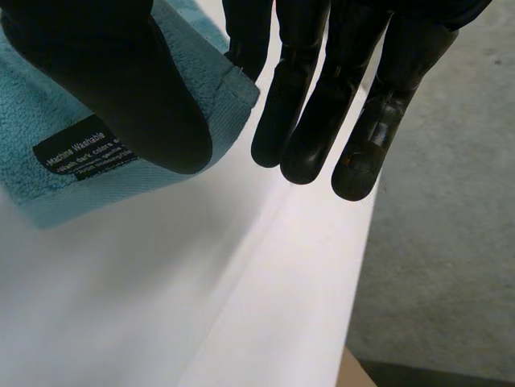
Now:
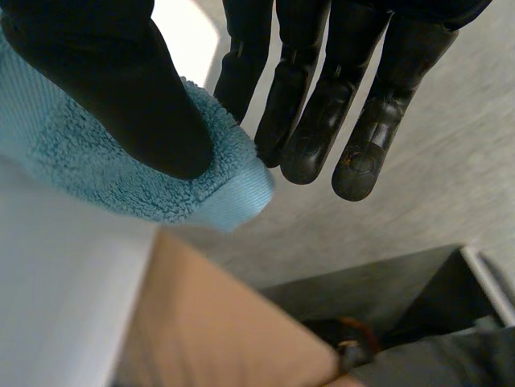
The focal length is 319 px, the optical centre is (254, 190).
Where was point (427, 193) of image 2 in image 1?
out of view
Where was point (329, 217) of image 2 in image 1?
[455, 315]
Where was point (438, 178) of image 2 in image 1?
out of view
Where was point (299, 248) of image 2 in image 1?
[412, 334]
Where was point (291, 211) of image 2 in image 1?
[413, 296]
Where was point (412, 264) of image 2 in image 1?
out of view
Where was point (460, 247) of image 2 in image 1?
out of view
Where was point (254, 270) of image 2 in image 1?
[356, 339]
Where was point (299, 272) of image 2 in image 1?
[405, 358]
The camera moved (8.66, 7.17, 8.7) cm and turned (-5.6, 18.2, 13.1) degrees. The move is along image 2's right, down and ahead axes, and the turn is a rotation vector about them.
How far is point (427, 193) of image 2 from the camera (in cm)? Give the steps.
Match in image 1: out of view, so can't triangulate
Estimated depth ≈ 86.8 cm
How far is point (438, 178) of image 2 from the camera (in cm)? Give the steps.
Match in image 1: out of view, so can't triangulate
Estimated depth ≈ 83.1 cm
